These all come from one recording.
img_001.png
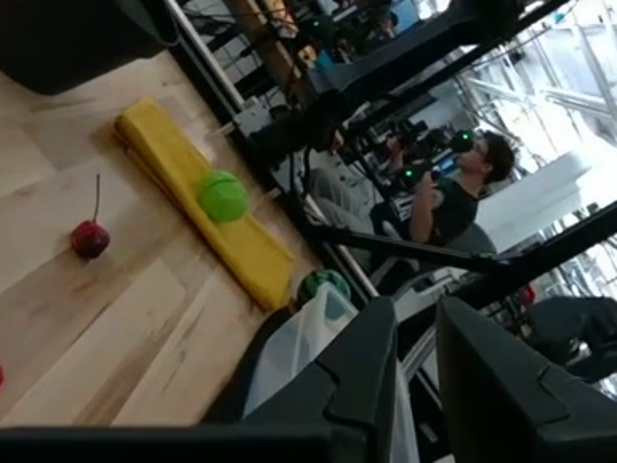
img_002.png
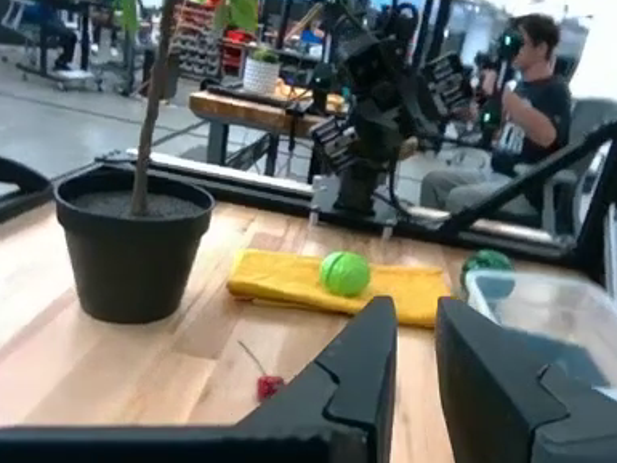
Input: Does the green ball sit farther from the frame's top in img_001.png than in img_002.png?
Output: no
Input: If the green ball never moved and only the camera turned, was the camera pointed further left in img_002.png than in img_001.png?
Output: yes
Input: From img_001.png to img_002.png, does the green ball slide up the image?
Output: no
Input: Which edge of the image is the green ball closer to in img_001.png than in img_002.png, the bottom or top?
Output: top
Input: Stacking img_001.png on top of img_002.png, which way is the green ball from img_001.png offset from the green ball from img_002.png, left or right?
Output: left
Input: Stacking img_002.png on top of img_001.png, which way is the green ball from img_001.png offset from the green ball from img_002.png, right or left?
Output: left
